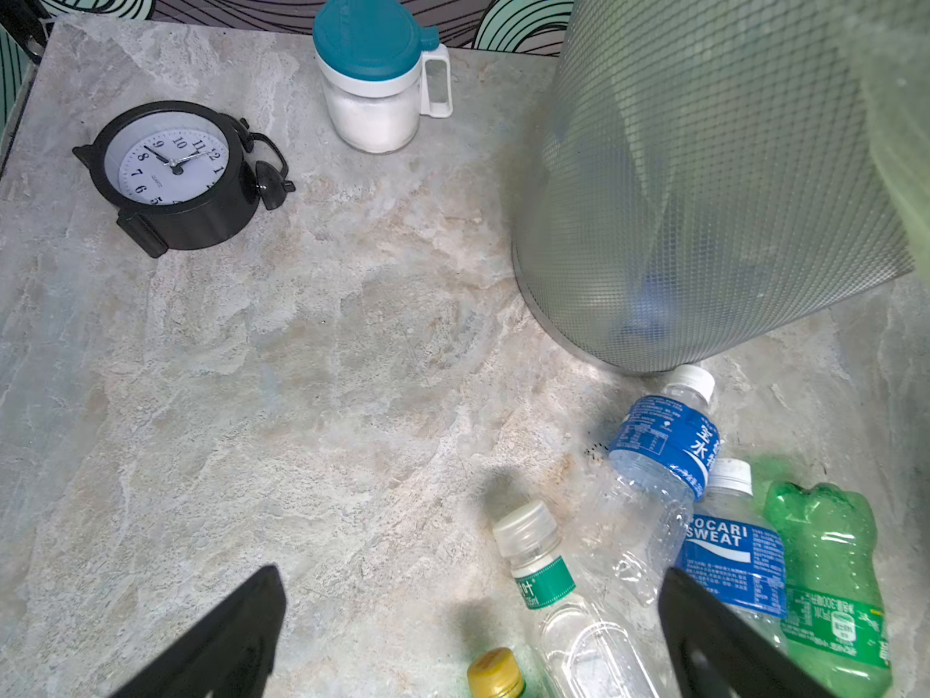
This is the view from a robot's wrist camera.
the green label at [833, 623] to the teal lid at [368, 37] straight line - 49.6 centimeters
width of the black alarm clock in scene - 12.7 centimeters
the green label at [833, 623]-the teal lid closer to camera - The green label
depth at the black alarm clock - 30.8 centimeters
